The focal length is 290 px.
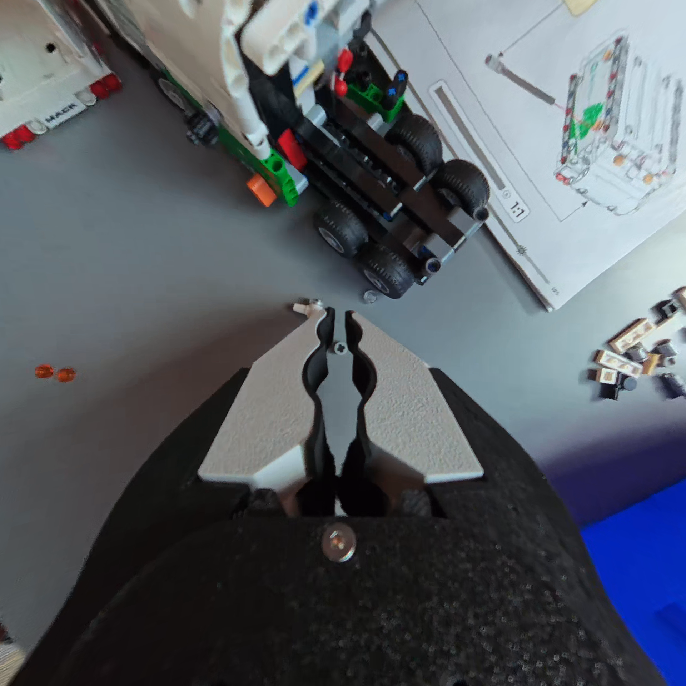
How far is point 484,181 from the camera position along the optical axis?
0.137 m

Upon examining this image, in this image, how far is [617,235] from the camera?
0.538 feet

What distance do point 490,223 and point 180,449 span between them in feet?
0.589

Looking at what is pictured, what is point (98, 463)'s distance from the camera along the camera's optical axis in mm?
172

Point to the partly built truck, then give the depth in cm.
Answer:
[334, 155], 13.2 cm

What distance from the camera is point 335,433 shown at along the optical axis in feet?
0.558

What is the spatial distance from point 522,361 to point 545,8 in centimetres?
19.1

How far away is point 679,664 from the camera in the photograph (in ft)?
0.332

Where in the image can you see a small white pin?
[306,306]

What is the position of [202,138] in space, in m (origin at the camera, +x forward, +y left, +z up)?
(0.110, 0.054, 0.078)

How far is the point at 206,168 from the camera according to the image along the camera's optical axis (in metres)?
0.165

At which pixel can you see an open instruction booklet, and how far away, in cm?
(556, 148), 16.1 cm

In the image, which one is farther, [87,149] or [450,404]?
[87,149]

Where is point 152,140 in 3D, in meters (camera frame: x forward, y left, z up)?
(0.165, 0.109, 0.116)

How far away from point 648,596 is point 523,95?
0.250m

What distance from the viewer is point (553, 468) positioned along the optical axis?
16.9cm

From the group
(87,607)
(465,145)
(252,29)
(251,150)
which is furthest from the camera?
(465,145)

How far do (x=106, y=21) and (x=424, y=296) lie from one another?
0.665 ft

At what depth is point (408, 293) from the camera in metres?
0.167
